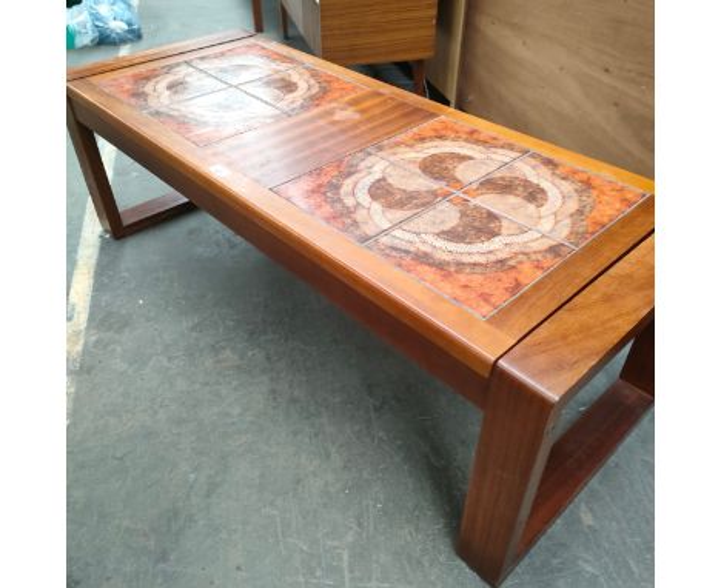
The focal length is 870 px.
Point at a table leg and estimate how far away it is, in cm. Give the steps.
Location: (105, 190)
Endpoints: (67, 103), (151, 225)
Size in the image = sqrt((151 - 67)^2 + (225 - 103)^2) = 148 px
Real size ≈ 38.0 cm
Distance from the camera = focal length * real size / size in the image = 870 * 38.0 / 148 = 223.4 cm
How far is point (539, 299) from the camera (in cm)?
123.7
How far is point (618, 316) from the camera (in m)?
1.201
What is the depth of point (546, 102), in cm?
232.6
